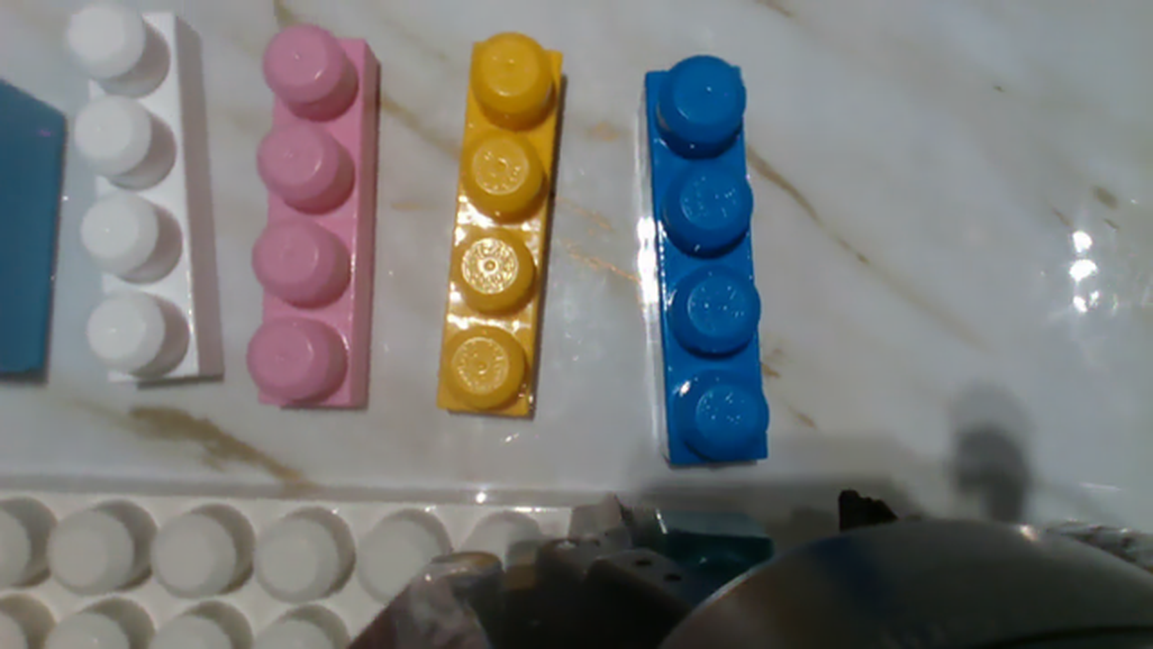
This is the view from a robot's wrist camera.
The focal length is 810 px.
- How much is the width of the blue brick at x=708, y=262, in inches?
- 1.2 in
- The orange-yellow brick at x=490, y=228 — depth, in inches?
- 10.8 in
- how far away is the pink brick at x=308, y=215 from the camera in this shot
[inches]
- 10.9 in
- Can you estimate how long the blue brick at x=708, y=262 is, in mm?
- 122 mm
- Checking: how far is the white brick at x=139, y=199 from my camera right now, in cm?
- 26.3 cm
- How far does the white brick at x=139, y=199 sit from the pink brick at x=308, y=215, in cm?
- 5.1 cm
